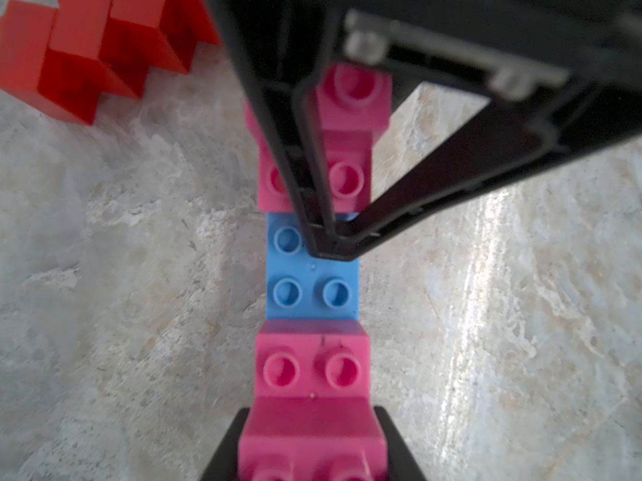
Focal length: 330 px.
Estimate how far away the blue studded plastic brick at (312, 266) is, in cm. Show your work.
Real span: about 3.0 cm
Edge pixels: (266, 265), (358, 267)
Span in pixels = sqrt((358 - 266)^2 + (267 - 265)^2) = 92 px
Distance from the camera = focal length * real span / span in pixels = 330 * 3.0 / 92 = 10.8 cm
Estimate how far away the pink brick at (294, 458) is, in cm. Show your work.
Real span: about 3.2 cm
Edge pixels: (239, 458), (386, 460)
Span in pixels = sqrt((386 - 239)^2 + (460 - 458)^2) = 147 px
Distance from the camera = focal length * real span / span in pixels = 330 * 3.2 / 147 = 7.2 cm
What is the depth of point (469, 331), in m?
0.15
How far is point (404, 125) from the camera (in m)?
0.15
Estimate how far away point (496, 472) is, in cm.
14.4
